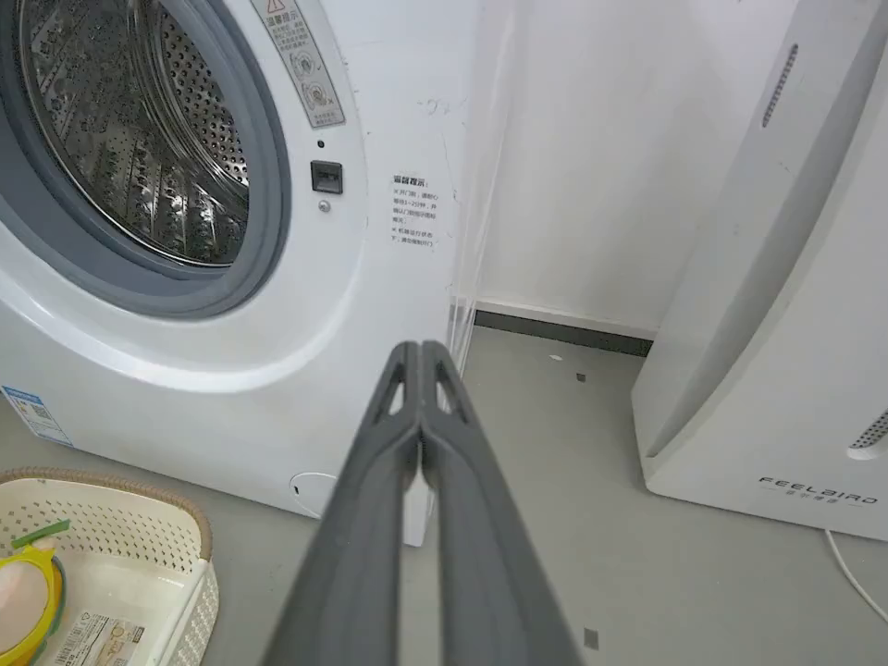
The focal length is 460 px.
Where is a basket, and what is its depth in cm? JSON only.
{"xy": [136, 542], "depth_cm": 51.4}
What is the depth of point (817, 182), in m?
0.398
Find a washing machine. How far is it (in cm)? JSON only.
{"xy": [189, 172], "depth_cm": 69.4}
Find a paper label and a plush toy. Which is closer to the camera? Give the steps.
Paper label: at (103, 636), depth ≈ 48.9 cm
Plush toy: at (4, 622), depth ≈ 40.3 cm
Compare the depths: 40.3 < 48.9
Closer to the camera: plush toy
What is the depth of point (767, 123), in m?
0.469
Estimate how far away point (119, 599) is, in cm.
52.1
